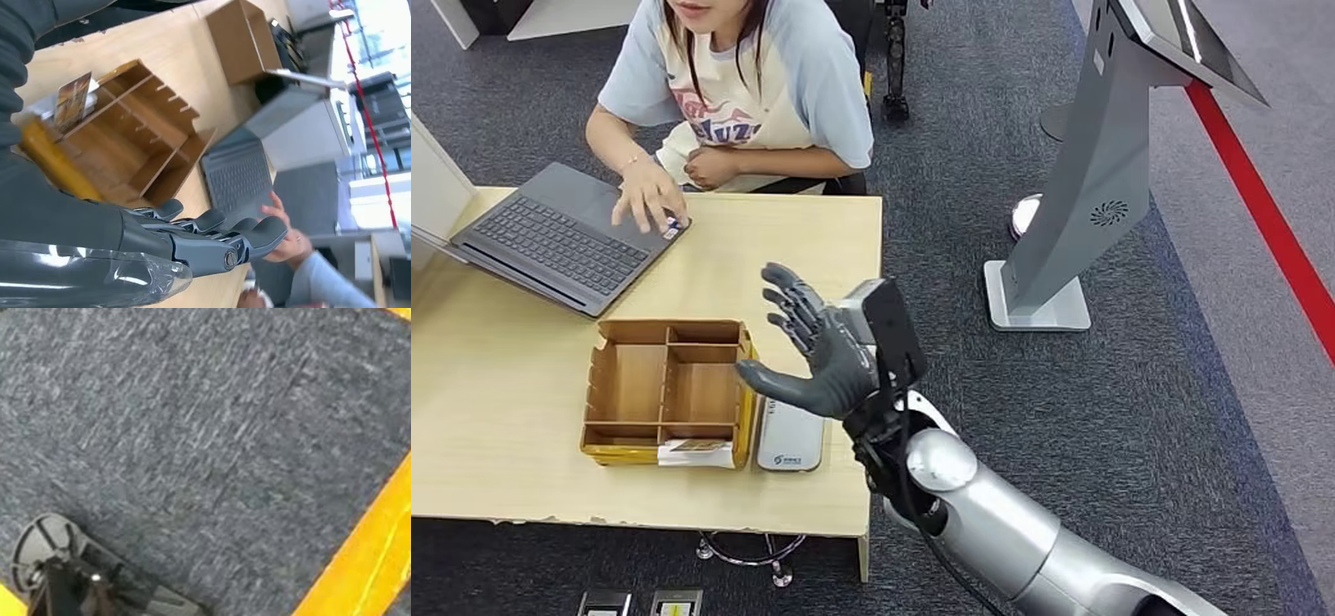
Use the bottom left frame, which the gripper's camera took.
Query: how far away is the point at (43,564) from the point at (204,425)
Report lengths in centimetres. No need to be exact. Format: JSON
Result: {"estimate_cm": 29}
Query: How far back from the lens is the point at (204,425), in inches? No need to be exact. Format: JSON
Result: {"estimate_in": 35}
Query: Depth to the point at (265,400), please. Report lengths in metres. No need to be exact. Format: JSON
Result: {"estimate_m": 0.86}
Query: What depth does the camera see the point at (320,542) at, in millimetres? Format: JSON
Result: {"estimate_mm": 844}
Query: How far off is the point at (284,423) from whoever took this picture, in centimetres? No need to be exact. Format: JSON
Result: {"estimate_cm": 85}
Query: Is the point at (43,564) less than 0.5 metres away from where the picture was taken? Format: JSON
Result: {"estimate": false}
